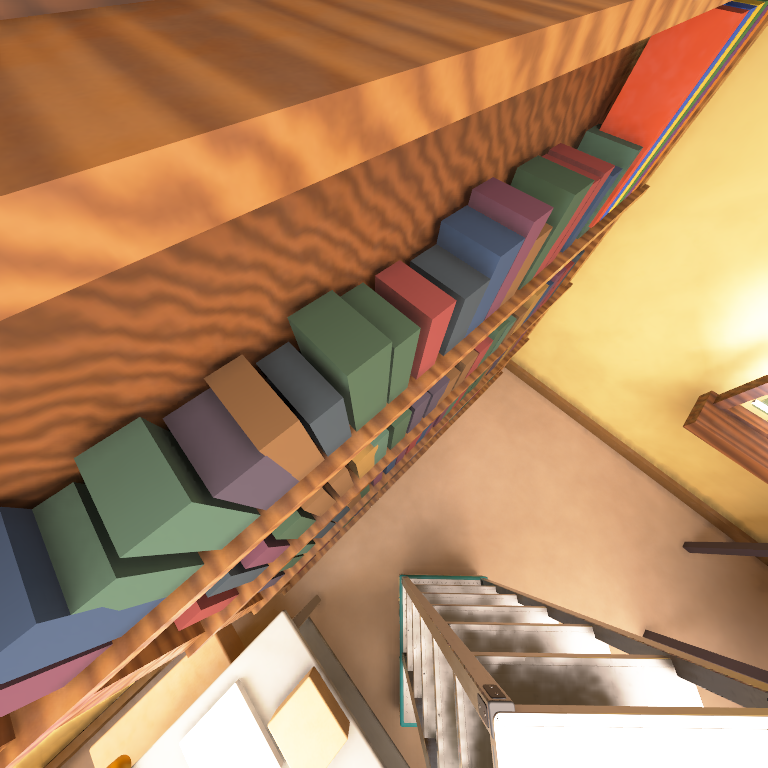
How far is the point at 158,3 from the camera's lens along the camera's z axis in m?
0.18

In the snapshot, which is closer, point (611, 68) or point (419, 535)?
point (611, 68)

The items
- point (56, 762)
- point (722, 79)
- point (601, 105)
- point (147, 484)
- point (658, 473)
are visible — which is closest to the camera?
point (147, 484)

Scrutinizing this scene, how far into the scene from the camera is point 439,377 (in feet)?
2.20

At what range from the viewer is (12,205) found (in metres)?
0.08

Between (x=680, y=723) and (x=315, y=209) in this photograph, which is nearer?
(x=315, y=209)

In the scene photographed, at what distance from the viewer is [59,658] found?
0.34m

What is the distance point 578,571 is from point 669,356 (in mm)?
1510

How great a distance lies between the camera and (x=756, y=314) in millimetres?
1343

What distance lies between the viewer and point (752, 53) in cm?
97.7

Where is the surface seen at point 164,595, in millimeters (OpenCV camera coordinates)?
(-341, 329, 441)

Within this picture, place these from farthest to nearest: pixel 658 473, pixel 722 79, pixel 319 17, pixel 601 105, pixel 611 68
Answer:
pixel 658 473, pixel 722 79, pixel 601 105, pixel 611 68, pixel 319 17

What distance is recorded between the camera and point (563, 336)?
2.14 m

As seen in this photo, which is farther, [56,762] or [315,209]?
[56,762]

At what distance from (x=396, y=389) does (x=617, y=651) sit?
243.3cm

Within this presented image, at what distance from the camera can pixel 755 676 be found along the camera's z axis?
125.2cm

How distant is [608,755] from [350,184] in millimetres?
876

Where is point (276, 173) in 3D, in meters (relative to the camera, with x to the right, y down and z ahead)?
(-0.048, -0.095, 0.128)

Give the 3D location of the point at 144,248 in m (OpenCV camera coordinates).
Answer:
(-0.094, -0.053, 0.112)

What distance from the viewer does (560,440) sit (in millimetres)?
2365

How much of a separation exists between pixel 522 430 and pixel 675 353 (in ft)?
3.52

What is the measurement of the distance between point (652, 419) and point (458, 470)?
141.4 centimetres

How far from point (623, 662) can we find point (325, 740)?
0.99 metres
